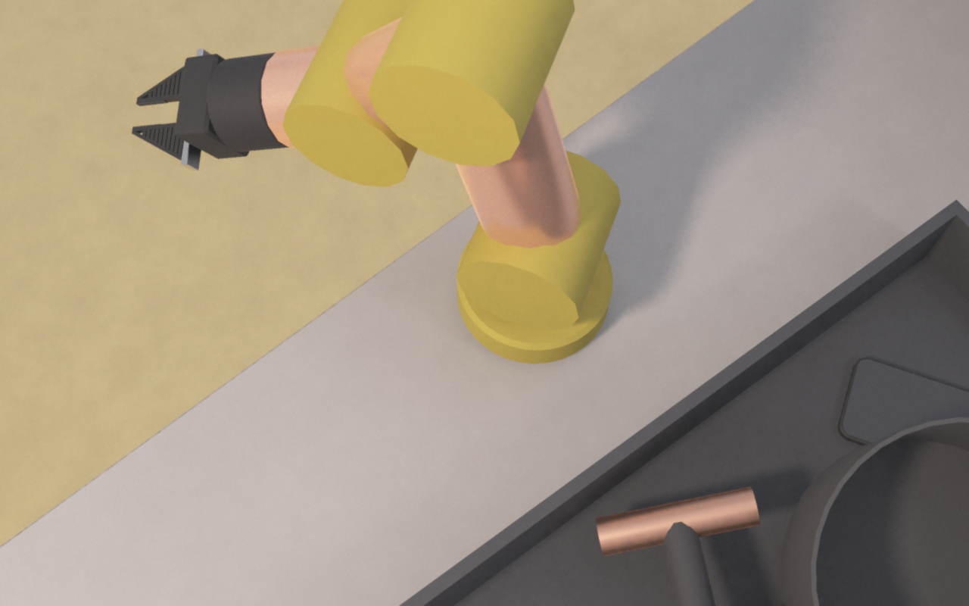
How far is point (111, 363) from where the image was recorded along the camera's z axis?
1.800 m

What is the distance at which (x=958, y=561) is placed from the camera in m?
0.862

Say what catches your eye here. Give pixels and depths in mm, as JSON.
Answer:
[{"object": "hammer", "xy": [680, 535], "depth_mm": 850}]

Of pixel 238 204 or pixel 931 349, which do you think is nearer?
pixel 931 349

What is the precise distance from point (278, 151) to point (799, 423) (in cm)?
119.4

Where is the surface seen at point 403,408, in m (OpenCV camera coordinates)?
(-0.062, 0.082, 0.960)

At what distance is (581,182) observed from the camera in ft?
2.908

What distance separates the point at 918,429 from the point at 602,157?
0.389 metres

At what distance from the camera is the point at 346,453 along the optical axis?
3.096ft

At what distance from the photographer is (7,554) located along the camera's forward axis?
90.7 centimetres

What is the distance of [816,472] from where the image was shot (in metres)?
0.940

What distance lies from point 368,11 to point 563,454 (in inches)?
14.04

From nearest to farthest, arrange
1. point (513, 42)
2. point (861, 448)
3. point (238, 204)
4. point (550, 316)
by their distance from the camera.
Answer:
point (513, 42) → point (861, 448) → point (550, 316) → point (238, 204)

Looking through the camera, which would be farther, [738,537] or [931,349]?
[931,349]

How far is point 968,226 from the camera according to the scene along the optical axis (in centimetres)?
95.0

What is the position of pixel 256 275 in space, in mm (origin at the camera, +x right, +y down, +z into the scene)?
(-342, -41, 1863)

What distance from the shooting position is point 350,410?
0.958 m

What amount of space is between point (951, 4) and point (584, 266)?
500 mm
